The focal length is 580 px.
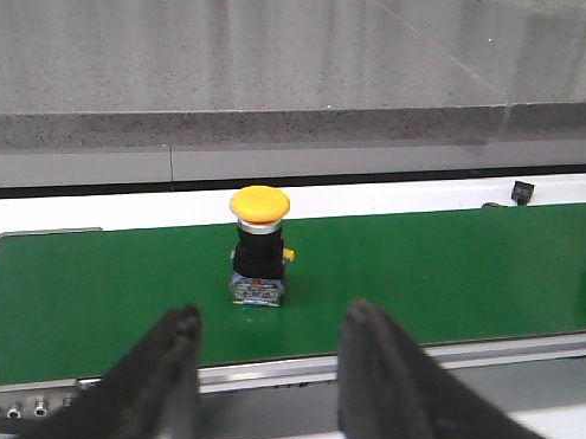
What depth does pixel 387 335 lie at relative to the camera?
0.104 metres

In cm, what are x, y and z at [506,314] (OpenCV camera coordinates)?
(14.1, 6.3, 39.5)

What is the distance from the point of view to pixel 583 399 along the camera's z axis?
431mm

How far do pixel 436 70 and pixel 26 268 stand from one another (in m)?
0.550

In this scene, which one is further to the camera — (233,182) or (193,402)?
(233,182)

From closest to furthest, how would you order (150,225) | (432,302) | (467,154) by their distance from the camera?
(432,302), (150,225), (467,154)

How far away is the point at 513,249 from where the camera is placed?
0.461 metres

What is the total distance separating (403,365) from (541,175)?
69.5cm

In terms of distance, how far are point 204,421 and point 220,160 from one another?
1.049ft

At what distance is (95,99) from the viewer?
1.955ft

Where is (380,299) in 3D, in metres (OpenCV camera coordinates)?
(0.060, 0.055, 0.400)

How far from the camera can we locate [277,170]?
661mm

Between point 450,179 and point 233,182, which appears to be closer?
point 233,182

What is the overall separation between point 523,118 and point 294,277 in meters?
0.394

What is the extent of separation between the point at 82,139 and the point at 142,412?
55.1cm

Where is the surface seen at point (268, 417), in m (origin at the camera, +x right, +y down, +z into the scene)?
(-0.017, 0.134, 0.398)

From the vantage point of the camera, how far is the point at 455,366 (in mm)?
378

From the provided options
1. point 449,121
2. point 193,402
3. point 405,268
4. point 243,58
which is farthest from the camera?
point 243,58

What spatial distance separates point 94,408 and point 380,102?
0.597 m

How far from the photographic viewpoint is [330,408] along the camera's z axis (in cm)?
40.8

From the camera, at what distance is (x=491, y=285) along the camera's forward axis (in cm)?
42.0

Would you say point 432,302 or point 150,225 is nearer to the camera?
point 432,302

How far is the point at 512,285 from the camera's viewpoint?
422mm
